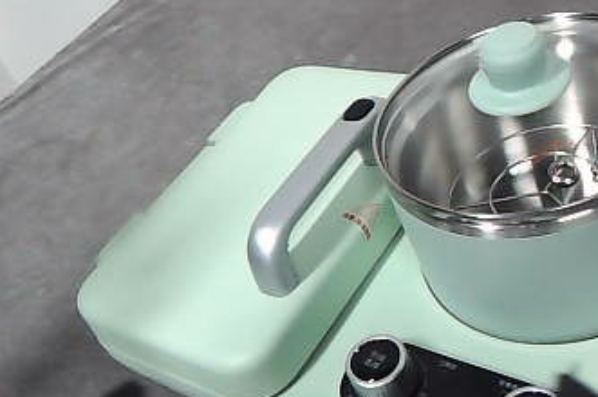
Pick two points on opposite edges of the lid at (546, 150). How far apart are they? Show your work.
Actual size ≈ 9.8 cm
Endpoints: (506, 23), (570, 223)
Apparent size = √((570 − 506)² + (223 − 23)²) = 210 px
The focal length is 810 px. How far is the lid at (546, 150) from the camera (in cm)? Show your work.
Depth = focal length × actual size / apparent size = 810 × 9.8 / 210 = 37.8 cm
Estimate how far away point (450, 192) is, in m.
0.412
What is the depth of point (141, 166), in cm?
76.2
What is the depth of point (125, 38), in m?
0.980
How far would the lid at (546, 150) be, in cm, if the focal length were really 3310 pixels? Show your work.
Depth = focal length × actual size / apparent size = 3310 × 9.8 / 210 = 154.5 cm
